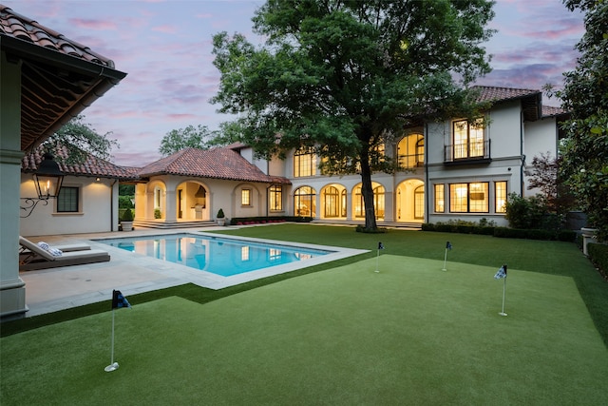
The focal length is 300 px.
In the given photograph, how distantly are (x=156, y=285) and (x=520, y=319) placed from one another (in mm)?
6129

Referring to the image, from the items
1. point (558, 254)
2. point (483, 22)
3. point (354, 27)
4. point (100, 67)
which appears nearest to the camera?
point (100, 67)

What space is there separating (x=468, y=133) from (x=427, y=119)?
304cm

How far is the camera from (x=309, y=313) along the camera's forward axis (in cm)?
431

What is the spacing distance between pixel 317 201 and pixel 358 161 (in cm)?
958

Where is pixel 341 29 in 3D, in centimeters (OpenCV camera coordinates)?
(156, -721, 1234)

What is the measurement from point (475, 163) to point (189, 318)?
1720 centimetres

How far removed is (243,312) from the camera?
14.2 feet

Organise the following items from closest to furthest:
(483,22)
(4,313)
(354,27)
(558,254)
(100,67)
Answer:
(100,67), (4,313), (558,254), (354,27), (483,22)

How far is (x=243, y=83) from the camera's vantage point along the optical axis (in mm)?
12734

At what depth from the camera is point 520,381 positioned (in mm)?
2641

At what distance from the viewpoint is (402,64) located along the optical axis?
15.2 meters

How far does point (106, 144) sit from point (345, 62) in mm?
10604

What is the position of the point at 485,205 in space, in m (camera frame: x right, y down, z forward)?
(10.20, 0.16, 16.59)

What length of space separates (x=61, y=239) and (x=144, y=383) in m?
14.5

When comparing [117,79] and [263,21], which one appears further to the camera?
[263,21]

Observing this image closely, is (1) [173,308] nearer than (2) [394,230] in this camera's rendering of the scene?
Yes

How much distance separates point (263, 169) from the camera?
86.2ft

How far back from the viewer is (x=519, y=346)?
3.32 meters

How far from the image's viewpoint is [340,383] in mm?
2600

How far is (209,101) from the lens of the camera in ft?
46.4

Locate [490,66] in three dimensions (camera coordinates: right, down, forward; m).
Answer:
(9.21, -6.75, 14.61)
